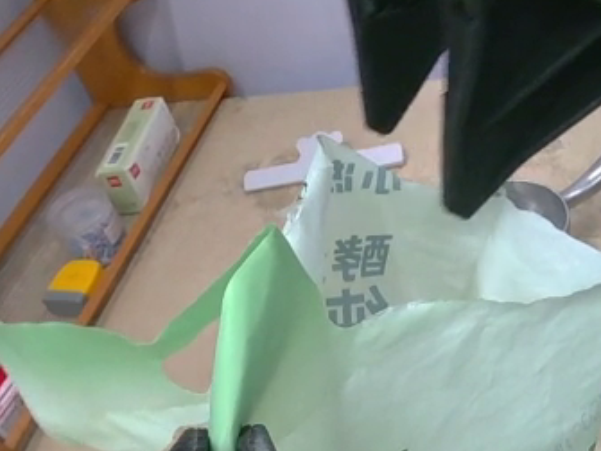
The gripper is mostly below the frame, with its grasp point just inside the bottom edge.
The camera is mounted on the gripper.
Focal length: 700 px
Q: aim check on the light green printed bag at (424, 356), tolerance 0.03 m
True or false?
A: False
